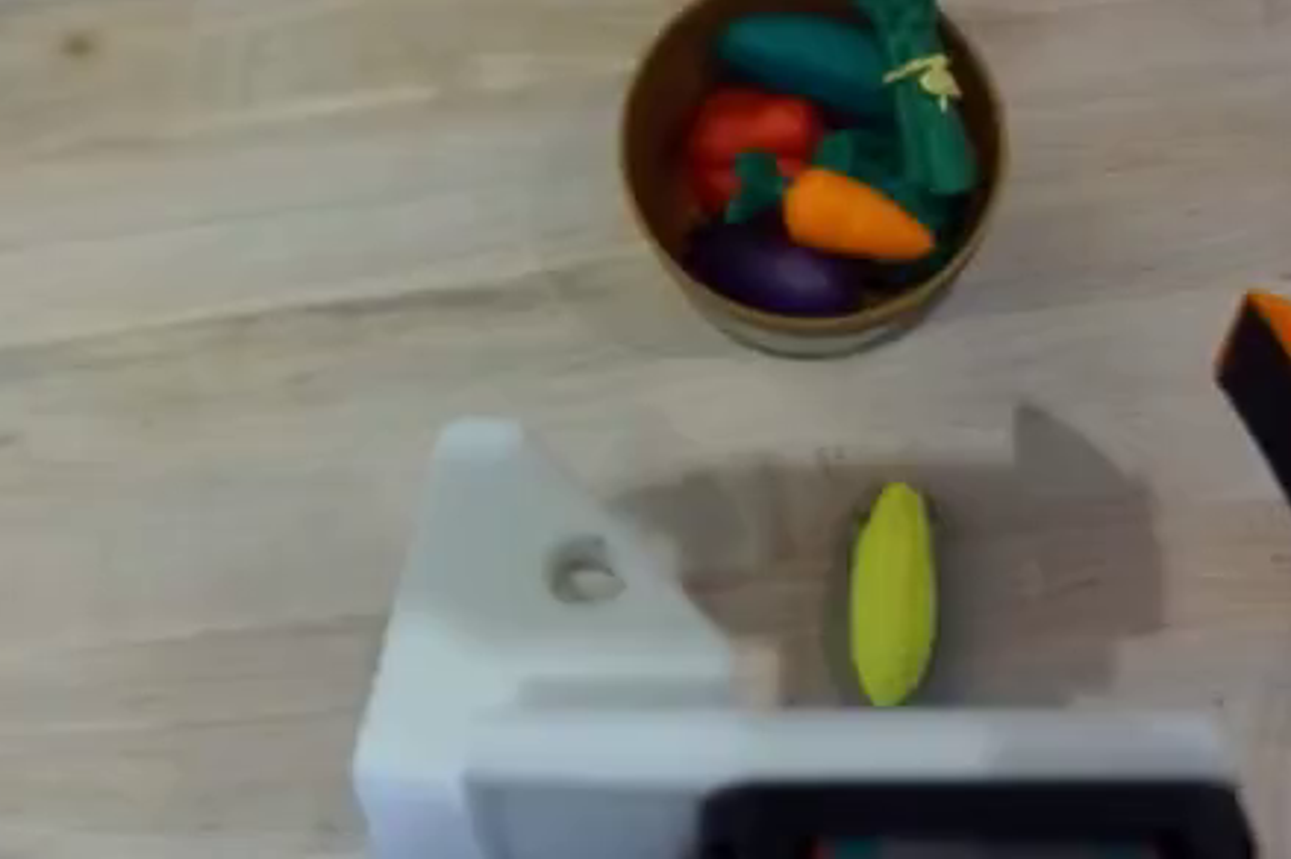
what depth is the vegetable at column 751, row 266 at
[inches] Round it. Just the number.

17

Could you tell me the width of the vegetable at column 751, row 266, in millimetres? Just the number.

28

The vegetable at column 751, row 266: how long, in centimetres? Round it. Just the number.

7

